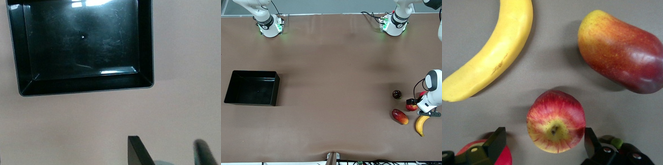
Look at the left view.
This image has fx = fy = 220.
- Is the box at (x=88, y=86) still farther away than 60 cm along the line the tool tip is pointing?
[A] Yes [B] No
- [B] No
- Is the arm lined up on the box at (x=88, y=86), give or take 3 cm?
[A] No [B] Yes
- [A] No
